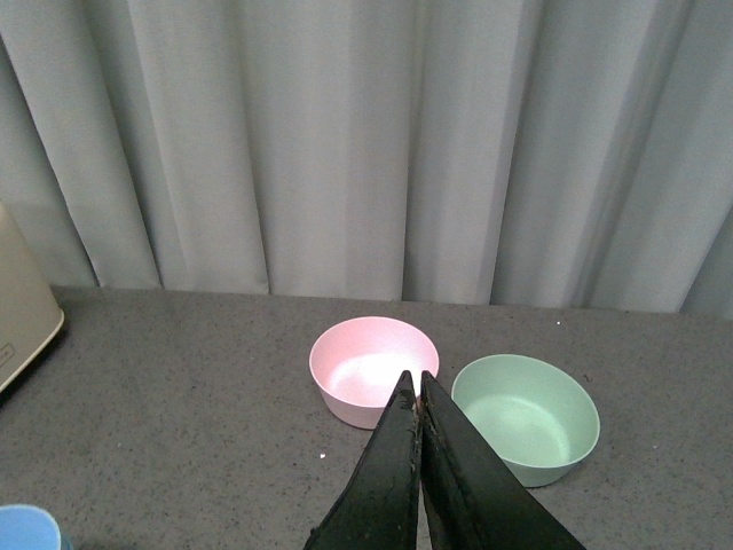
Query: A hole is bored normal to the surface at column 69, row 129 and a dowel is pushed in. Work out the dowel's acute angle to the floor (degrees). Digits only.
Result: 6
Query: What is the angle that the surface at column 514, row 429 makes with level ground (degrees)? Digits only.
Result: 4
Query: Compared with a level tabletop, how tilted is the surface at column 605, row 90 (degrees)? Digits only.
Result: 87
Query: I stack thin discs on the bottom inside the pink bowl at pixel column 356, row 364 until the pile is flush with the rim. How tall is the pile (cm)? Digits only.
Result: 4.5
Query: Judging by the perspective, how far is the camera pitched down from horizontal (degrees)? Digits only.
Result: 32
